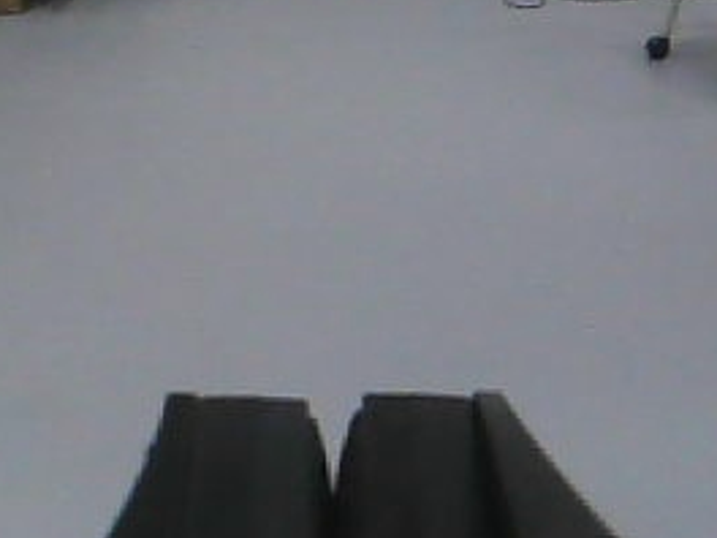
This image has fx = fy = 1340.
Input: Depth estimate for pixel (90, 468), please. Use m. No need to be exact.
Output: 1.67 meters.
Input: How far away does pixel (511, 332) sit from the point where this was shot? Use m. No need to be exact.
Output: 1.99 meters.
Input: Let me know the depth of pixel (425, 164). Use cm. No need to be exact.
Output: 258 centimeters.
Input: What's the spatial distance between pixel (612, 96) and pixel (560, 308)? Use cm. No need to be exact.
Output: 102 centimeters.
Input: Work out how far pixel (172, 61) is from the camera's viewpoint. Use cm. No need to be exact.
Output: 313 centimeters.
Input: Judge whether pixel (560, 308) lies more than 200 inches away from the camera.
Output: No.
